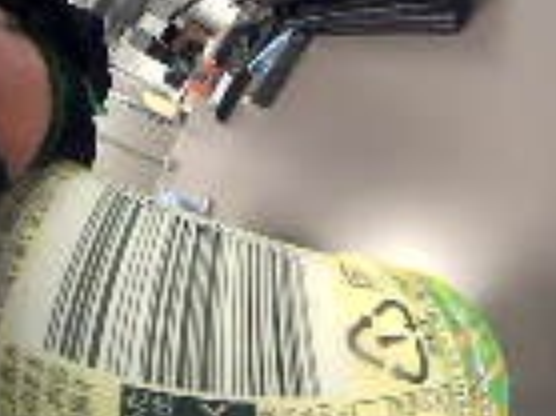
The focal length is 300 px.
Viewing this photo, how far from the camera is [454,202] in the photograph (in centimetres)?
11.9

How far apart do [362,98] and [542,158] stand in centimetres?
13.4

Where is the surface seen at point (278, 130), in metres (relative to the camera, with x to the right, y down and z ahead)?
(-0.002, -0.073, 0.291)

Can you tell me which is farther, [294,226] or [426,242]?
[294,226]

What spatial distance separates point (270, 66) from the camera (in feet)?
1.018

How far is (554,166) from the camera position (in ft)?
0.271

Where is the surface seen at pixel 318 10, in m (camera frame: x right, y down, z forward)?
(0.025, -0.191, 0.258)

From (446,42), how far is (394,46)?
0.048m

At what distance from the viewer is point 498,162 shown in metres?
0.104

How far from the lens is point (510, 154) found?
0.327 ft

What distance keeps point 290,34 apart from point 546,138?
297mm

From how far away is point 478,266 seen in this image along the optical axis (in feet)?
0.339

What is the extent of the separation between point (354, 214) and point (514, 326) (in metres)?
0.103

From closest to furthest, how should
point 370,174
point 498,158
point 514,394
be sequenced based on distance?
point 514,394, point 498,158, point 370,174

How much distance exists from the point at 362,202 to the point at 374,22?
5.60 inches

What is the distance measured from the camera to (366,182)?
0.169 m

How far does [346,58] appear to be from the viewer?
0.772 ft

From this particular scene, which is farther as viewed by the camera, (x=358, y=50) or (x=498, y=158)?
(x=358, y=50)

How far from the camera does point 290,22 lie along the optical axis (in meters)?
0.310

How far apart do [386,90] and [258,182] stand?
0.148 meters

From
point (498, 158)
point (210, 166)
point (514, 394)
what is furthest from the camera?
point (210, 166)

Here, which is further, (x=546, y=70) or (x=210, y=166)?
(x=210, y=166)

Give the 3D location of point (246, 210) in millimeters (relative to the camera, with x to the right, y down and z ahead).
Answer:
(-29, 2, 289)
